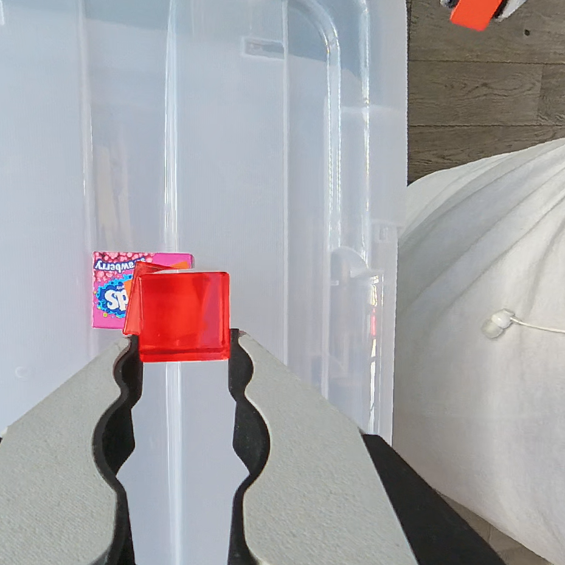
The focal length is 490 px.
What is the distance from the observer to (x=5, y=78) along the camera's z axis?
0.205 m

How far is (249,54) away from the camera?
0.253 m

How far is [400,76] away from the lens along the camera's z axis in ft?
0.910

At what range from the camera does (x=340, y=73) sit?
0.270m

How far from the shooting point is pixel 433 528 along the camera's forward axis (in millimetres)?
75

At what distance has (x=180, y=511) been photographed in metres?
0.214

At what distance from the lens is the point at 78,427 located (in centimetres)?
8.7

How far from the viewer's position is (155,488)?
0.691ft

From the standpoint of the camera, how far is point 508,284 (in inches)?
14.50
